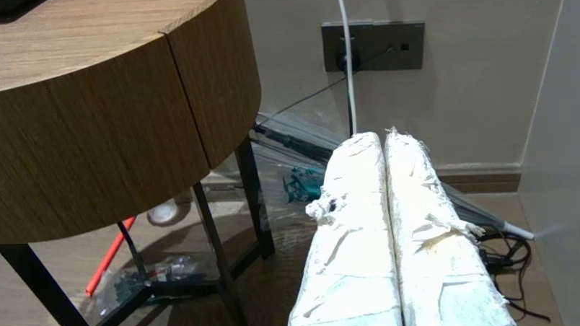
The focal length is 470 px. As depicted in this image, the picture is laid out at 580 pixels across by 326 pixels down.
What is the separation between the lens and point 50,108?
35.6 centimetres

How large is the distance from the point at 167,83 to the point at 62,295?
464 millimetres

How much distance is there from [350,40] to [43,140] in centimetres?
52.5

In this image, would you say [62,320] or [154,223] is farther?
[154,223]

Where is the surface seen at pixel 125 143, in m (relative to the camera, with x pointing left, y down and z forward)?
(0.134, -0.015, 0.396)

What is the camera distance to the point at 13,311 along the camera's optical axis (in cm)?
92.1

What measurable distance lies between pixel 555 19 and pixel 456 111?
23.0 cm

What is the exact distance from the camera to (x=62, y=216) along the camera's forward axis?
415mm

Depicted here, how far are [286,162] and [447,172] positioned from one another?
0.352 meters

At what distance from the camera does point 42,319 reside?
89.5 cm

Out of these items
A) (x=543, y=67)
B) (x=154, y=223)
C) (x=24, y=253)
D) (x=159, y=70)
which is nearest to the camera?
(x=159, y=70)

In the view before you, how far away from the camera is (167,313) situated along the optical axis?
0.857 metres

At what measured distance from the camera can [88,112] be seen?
0.368 meters

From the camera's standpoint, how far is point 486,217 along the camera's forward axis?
848 mm

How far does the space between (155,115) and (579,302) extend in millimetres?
652

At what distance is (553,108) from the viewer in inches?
28.68

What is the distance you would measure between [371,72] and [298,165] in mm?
213

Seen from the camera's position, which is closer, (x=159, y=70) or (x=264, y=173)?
(x=159, y=70)

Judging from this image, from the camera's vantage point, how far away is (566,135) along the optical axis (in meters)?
0.679

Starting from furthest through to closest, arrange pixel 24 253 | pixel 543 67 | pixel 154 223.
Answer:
pixel 154 223 > pixel 543 67 > pixel 24 253

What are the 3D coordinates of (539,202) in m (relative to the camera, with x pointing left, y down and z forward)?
(-0.459, 0.073, 0.800)

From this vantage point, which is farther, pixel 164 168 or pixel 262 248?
pixel 262 248

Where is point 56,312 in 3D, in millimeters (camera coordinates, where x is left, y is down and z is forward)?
(340, 221, 706)
